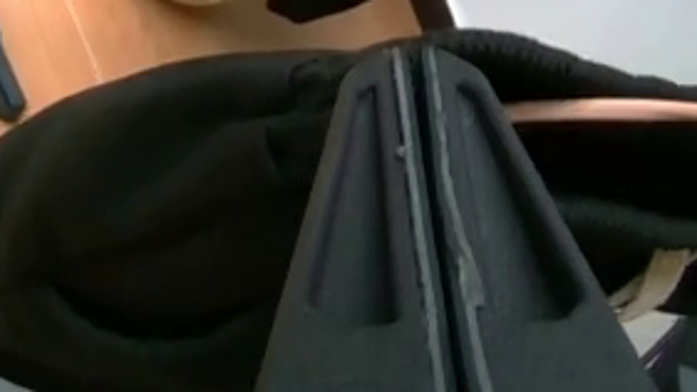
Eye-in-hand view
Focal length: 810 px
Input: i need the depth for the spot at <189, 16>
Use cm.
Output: The camera is 141.1 centimeters from the spot at <189, 16>.
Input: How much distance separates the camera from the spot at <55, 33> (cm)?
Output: The camera is 122.7 centimeters from the spot at <55, 33>.
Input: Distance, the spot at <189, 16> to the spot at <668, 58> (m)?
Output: About 0.914 meters.
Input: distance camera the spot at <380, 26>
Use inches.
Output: Depth: 69.8 inches.
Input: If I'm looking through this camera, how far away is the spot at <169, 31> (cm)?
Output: The depth is 137.6 centimeters.
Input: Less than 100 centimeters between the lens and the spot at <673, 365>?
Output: yes
